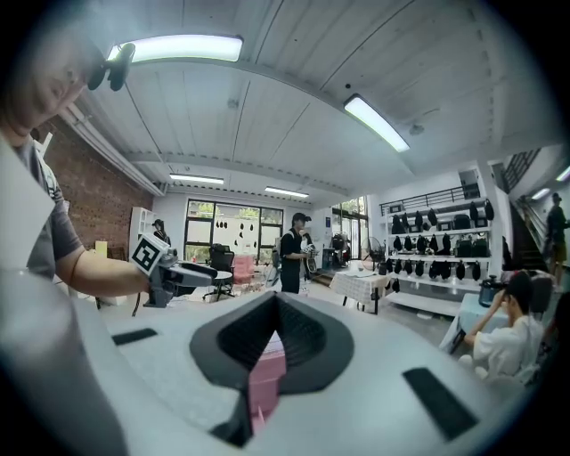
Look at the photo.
In this image, the depth of the spot at pixel <347, 188> is roughly 3.63 meters.
In this image, the depth of the spot at pixel <329, 114> is roughly 1.35 meters.
In this image, the depth of the spot at pixel <337, 202> is roughly 4.24 meters.
In this image, the depth of the spot at pixel <232, 224> is roughly 4.30 meters.
In this image, the depth of the spot at pixel <193, 241> is roughly 3.94 meters.
In this image, the depth of the spot at pixel <324, 146> is roughly 2.00 meters.
